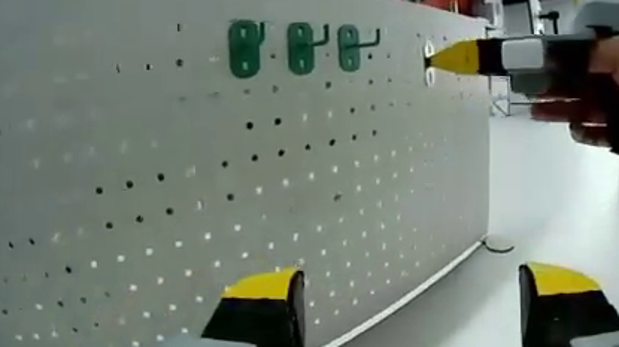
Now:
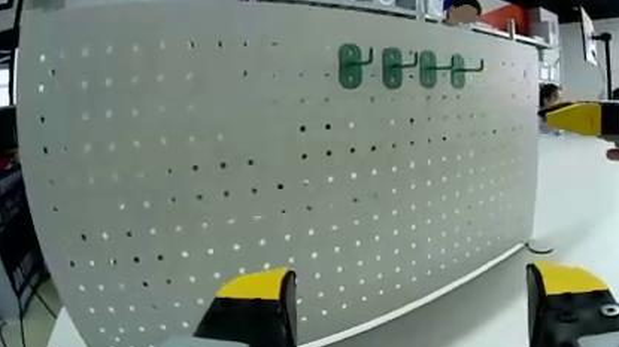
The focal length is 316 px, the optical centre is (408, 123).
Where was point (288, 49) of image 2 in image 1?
[168, 33]
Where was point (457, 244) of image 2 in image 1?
[404, 254]
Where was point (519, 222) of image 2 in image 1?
[475, 219]
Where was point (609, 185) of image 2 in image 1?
[565, 172]
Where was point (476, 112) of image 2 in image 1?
[415, 97]
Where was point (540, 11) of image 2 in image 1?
out of view
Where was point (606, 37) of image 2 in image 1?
[554, 16]
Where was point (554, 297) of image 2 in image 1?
on the gripper
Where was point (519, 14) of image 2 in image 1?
out of view
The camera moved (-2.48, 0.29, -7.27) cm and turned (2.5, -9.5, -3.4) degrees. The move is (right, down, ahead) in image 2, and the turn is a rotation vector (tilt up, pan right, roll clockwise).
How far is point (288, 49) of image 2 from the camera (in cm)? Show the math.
Same point in image 1: (168, 33)
Lens distortion: too large to triangulate
Estimated depth ≈ 26.7 cm
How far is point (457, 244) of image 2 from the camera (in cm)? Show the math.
Same point in image 1: (404, 254)
Lens distortion: too large to triangulate
Estimated depth ≈ 42.4 cm
